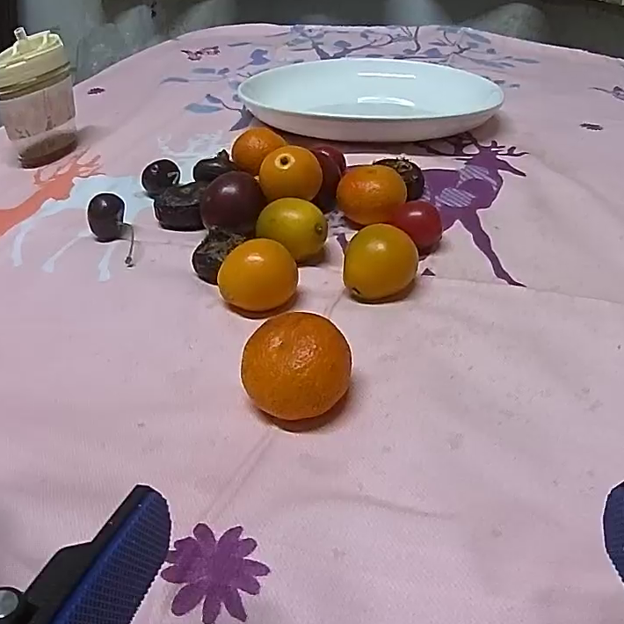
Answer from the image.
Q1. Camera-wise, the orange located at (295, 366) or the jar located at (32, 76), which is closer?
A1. orange

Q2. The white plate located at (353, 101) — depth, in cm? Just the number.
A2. 53.0

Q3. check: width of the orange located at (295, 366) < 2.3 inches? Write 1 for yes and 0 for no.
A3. 1

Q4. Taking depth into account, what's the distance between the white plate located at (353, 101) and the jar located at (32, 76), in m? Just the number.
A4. 0.329

